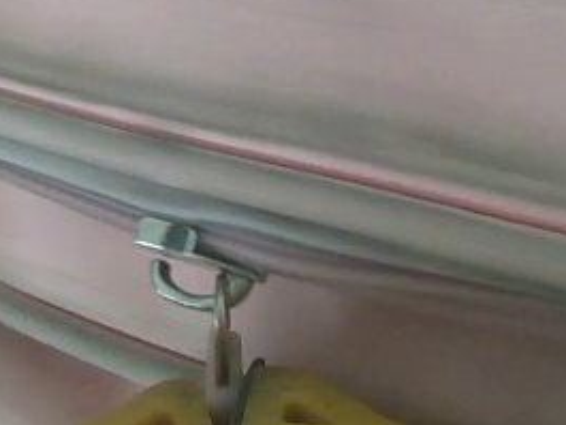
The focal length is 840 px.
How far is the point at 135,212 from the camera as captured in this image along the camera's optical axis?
117mm

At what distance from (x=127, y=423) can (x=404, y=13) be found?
54 mm

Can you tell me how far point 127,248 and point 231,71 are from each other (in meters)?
0.032

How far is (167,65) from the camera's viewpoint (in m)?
0.109

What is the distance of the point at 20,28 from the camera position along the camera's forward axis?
0.117 m

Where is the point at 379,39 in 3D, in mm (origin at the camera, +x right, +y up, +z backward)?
(11, 21, -99)

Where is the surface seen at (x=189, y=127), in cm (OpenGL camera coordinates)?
(-1.2, 1.1, -10.9)

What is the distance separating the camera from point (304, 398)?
3.44 inches

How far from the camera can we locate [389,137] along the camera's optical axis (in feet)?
0.331

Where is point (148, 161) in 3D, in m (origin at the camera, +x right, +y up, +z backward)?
(-0.018, 0.007, -0.111)

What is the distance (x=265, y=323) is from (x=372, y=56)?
4.1cm

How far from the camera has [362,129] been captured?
0.102 m

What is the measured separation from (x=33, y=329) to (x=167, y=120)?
42 millimetres

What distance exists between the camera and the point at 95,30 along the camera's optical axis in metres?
0.113

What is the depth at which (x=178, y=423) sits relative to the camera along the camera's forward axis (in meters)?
0.083

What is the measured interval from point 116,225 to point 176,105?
2.2 centimetres

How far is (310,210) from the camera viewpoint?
0.343 feet

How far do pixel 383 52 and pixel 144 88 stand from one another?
0.033 metres
